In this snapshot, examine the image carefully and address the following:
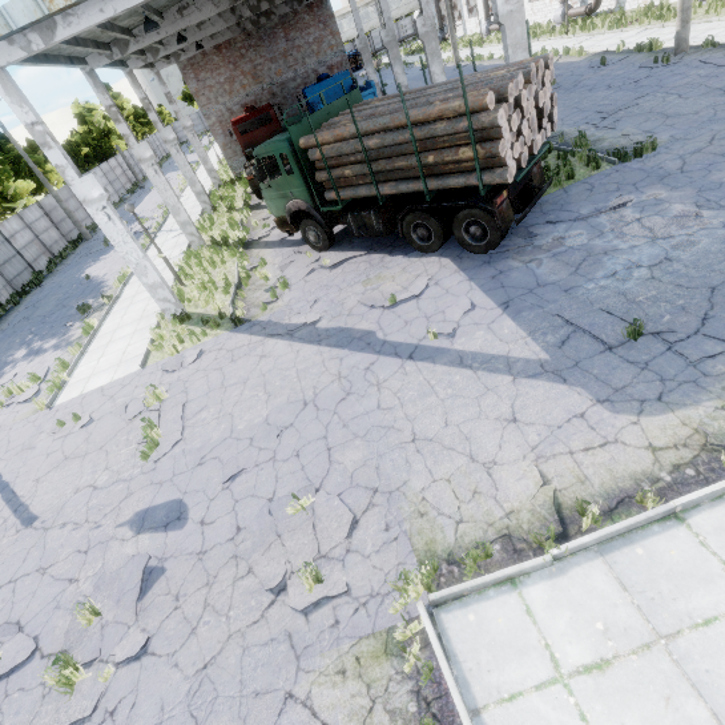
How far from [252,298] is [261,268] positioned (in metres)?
2.26

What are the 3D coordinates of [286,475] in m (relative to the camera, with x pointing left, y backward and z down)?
(1.31, -7.42, 1.95)

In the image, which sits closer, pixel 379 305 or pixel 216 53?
pixel 379 305

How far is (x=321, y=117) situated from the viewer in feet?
39.6

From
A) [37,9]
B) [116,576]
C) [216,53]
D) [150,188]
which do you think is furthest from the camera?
[150,188]

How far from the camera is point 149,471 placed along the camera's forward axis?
878cm

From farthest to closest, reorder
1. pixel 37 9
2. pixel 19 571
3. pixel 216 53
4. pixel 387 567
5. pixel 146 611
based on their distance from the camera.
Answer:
pixel 216 53 → pixel 37 9 → pixel 19 571 → pixel 146 611 → pixel 387 567

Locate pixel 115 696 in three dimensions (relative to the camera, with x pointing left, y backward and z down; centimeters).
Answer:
(319, -558, 429)

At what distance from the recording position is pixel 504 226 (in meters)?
10.0

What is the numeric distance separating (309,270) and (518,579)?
423 inches

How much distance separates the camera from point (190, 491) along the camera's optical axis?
794cm

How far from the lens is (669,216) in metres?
9.29

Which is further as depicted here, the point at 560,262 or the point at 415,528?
the point at 560,262

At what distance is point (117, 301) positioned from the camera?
1834 cm

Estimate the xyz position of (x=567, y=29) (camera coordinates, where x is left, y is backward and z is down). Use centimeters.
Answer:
(-1418, -2893, -2304)

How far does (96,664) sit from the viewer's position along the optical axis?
6001 mm

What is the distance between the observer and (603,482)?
217 inches

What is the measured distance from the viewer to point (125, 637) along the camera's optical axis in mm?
6153

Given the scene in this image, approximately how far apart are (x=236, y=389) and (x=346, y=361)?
2.78 metres

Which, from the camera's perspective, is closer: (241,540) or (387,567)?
(387,567)

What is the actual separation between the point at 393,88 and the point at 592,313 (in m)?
40.0

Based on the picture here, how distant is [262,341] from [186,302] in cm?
576

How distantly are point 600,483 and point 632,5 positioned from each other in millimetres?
37787
